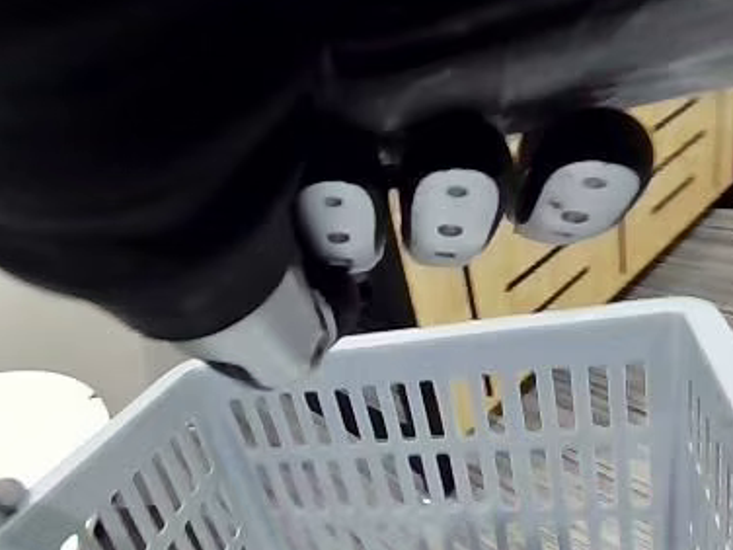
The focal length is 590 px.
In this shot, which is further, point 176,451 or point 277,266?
point 176,451

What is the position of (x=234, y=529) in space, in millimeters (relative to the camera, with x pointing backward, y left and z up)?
(-346, 78, -152)

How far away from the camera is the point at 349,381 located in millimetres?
315

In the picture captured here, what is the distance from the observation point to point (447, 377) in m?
0.298

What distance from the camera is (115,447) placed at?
0.275 metres

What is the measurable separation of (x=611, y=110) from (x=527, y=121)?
11 millimetres

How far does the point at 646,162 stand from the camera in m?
0.081

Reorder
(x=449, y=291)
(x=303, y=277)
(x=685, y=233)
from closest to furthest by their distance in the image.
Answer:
(x=303, y=277), (x=449, y=291), (x=685, y=233)

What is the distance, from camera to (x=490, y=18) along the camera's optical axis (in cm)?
6.1

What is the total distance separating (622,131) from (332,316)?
55 millimetres

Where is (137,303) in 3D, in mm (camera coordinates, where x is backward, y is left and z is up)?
(-72, 28, -4)

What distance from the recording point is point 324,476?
0.337 metres

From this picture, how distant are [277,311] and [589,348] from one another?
235 mm

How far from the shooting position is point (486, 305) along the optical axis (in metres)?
0.996

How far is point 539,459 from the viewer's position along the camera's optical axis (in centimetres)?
31.3

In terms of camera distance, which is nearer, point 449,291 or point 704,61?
point 704,61

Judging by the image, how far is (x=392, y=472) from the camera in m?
0.319

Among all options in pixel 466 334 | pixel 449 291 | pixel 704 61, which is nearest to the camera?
pixel 704 61

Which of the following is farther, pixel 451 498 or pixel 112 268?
pixel 451 498

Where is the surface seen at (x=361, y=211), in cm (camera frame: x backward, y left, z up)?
(-7.8, 0.1, 0.8)

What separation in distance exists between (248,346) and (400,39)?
0.164 ft

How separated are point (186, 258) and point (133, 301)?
0.035 feet
